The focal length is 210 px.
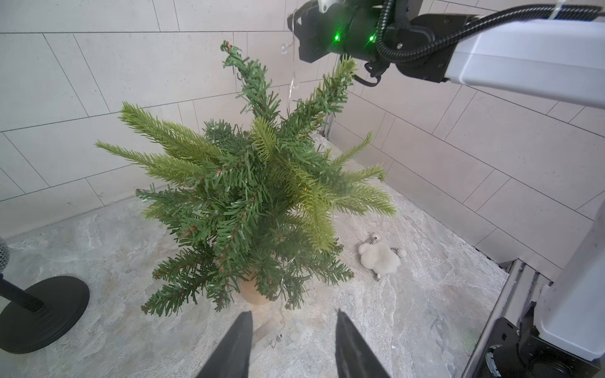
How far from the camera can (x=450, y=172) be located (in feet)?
2.05

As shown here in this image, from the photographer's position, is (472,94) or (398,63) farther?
(472,94)

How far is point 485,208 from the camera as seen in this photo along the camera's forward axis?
1.929ft

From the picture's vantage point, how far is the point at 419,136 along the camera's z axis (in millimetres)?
657

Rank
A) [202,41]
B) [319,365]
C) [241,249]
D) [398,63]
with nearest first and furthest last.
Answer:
[241,249]
[398,63]
[319,365]
[202,41]

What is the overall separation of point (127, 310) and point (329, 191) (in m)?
0.43

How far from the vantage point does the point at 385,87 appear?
685 millimetres

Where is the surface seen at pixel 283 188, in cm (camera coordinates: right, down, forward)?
(-1.1, -0.9, 21.6)

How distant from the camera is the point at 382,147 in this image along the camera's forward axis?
0.77 metres

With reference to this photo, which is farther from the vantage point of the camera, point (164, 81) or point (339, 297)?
point (164, 81)

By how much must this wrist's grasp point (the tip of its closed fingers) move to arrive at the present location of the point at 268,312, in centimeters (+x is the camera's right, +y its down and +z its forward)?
(-4.8, 15.4, 30.8)

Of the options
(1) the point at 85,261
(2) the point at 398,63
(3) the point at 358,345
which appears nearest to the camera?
(3) the point at 358,345

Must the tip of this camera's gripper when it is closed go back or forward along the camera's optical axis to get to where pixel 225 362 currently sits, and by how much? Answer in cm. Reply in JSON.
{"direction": "back", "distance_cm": 3.1}

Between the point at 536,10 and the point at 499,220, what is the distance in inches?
22.23

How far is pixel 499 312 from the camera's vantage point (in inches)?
18.21

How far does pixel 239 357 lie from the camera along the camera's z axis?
7.2cm

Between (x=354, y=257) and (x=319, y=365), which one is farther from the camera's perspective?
(x=354, y=257)

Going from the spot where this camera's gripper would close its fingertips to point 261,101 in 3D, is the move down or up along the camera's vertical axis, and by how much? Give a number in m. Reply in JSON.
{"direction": "up", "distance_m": 0.125}

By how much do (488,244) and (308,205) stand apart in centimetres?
72.8

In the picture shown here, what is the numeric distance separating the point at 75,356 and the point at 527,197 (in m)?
0.96

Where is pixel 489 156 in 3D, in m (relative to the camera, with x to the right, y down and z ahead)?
(0.506, -0.101, 0.544)

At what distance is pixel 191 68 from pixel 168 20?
0.286ft

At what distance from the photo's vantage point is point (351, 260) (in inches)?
19.76

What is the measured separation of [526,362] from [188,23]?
33.85 inches

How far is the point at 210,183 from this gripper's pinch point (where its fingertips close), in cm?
14.7

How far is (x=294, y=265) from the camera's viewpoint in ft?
0.80

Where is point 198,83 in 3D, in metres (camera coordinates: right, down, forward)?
(-0.237, -0.265, 0.522)
